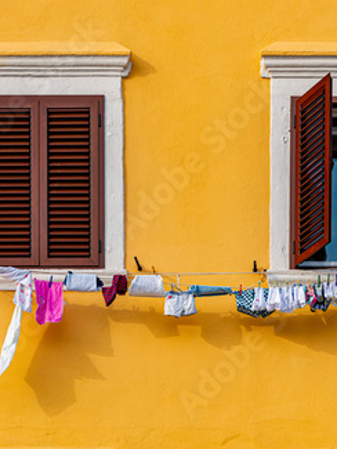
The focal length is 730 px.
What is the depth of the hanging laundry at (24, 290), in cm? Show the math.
Edge pixels: (28, 272), (26, 312)
Real size ≈ 28.1 cm
Size in pixels = √((28 − 26)² + (312 − 272)²) = 40 px
Depth = focal length × real size / size in pixels = 730 × 28.1 / 40 = 512.8 cm
